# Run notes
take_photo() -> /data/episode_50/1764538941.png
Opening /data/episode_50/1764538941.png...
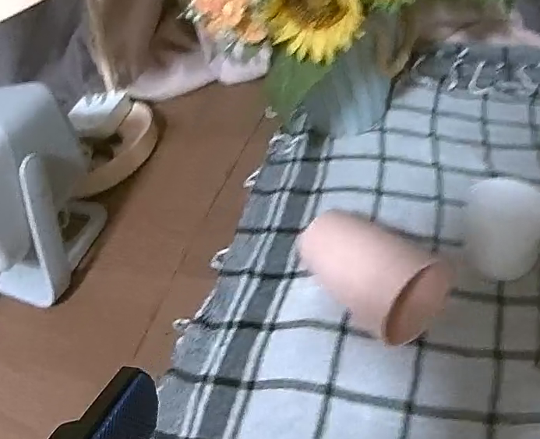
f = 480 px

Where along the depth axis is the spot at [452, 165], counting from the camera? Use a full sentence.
Measured from the camera, the spot at [452, 165] is 46.8cm away.
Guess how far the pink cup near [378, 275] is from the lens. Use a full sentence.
The range from the camera to the pink cup near [378, 275] is 31.2cm.
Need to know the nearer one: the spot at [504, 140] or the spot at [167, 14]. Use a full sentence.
Depth-wise, of the spot at [504, 140] and the spot at [167, 14], the nearer is the spot at [504, 140].
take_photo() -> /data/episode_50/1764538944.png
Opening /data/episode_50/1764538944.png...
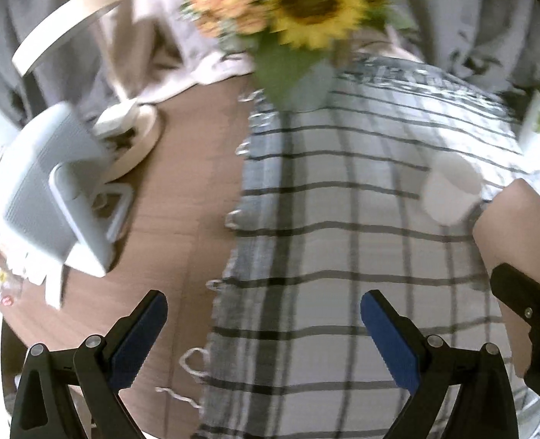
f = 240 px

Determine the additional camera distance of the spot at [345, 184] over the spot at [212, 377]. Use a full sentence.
The front-to-back separation from the spot at [212, 377] back to the spot at [345, 184] is 8.3cm.
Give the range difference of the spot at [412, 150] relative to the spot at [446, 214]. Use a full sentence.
Relative to the spot at [446, 214], the spot at [412, 150] is further back by 7.7cm.
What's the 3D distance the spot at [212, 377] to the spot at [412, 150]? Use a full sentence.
The spot at [212, 377] and the spot at [412, 150] are 37.2cm apart.
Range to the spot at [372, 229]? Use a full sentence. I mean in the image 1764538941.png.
Looking through the camera, the spot at [372, 229] is about 34.3cm away.
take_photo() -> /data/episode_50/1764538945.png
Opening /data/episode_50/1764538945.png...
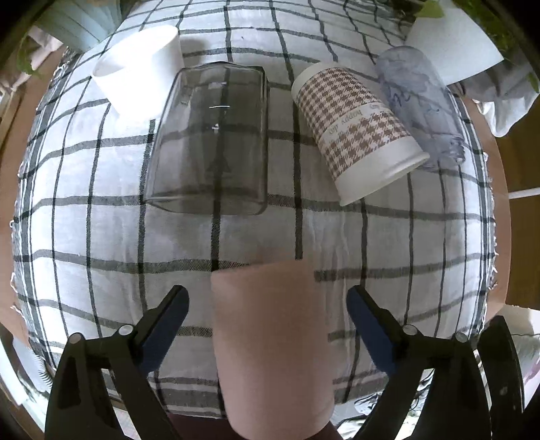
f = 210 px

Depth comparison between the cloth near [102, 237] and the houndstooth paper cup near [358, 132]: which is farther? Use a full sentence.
Seen from the camera, of the cloth near [102, 237] and the houndstooth paper cup near [358, 132] the further one is the cloth.
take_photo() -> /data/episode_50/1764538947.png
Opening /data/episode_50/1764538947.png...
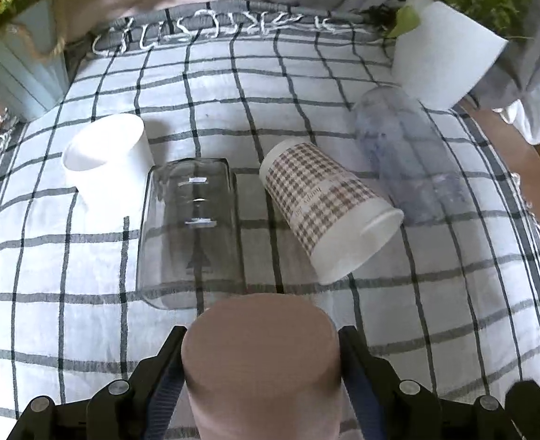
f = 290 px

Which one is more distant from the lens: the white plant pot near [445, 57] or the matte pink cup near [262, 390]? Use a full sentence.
When the white plant pot near [445, 57] and the matte pink cup near [262, 390] are compared by camera distance, the farther is the white plant pot.
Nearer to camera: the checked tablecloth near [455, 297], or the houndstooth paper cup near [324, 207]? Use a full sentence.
Of the checked tablecloth near [455, 297] and the houndstooth paper cup near [324, 207], nearest the camera position is the houndstooth paper cup.
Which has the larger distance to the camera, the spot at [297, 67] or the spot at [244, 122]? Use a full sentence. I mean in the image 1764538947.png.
Comparing how far the spot at [297, 67] and the spot at [244, 122] are from the camera, the farther is the spot at [297, 67].
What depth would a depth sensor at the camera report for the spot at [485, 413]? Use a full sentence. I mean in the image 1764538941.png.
The z-distance from the camera to the spot at [485, 413] is 28.6cm.
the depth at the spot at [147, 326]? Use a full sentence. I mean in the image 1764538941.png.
The depth at the spot at [147, 326] is 41.4cm.
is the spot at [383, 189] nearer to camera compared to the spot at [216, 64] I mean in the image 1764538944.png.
Yes
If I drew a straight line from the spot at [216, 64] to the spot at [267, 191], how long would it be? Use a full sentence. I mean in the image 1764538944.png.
As the crow flies, the spot at [216, 64] to the spot at [267, 191] is 34.7cm.
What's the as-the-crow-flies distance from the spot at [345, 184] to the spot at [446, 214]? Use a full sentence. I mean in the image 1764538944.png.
The spot at [446, 214] lies at a distance from the spot at [345, 184] of about 12.5cm.
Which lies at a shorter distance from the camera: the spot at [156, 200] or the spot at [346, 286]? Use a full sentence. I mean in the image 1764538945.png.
The nearer to the camera, of the spot at [156, 200] and the spot at [346, 286], is the spot at [156, 200].
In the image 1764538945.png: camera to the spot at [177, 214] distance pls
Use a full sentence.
The distance between the lens and the spot at [177, 214] is 13.9cm.
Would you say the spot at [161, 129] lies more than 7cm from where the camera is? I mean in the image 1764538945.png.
Yes
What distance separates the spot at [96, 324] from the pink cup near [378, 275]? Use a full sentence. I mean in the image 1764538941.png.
Between the spot at [96, 324] and the pink cup near [378, 275], the distance is 27.2cm.
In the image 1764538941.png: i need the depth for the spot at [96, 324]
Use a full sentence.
The spot at [96, 324] sits 42.7cm from the camera.
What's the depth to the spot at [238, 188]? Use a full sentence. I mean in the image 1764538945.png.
Along the camera's viewing axis, the spot at [238, 188] is 9.3cm out.
